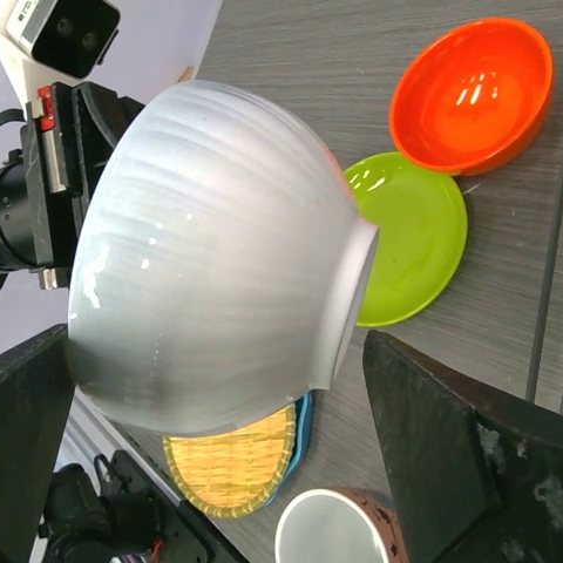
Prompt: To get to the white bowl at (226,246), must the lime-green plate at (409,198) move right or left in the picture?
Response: left

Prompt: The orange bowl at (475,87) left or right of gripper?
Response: right

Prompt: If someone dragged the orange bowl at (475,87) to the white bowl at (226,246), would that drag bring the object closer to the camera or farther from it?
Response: closer

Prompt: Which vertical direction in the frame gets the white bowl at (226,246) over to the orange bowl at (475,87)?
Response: up

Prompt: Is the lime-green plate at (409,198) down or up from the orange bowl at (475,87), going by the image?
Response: down

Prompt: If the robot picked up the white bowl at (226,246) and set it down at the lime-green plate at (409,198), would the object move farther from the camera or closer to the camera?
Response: farther

